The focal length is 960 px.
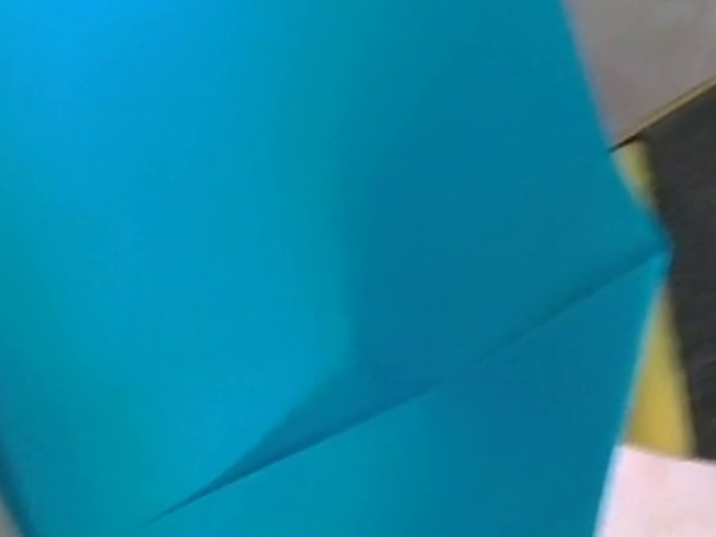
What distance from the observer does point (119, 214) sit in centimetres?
13.2

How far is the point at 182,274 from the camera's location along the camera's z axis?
0.446 feet

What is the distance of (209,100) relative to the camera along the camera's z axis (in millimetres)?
141

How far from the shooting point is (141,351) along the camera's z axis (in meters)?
0.13

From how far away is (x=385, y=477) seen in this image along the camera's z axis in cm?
14.6

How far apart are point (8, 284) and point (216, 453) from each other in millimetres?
36

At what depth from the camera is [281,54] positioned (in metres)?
0.15

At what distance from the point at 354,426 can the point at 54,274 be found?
0.05 metres

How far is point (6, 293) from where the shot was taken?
12.2 centimetres

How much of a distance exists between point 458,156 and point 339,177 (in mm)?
20

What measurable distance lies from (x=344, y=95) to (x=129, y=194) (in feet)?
0.13

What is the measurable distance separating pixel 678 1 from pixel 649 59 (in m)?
0.02

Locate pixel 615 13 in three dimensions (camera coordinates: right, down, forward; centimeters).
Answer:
(5.4, -5.3, 19.9)

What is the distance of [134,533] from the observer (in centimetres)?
12.7

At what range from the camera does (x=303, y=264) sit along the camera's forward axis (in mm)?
146

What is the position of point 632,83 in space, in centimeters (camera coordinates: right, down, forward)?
(5.8, -3.9, 19.9)

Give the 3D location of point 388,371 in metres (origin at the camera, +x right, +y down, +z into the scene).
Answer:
(0.005, 0.016, 0.149)
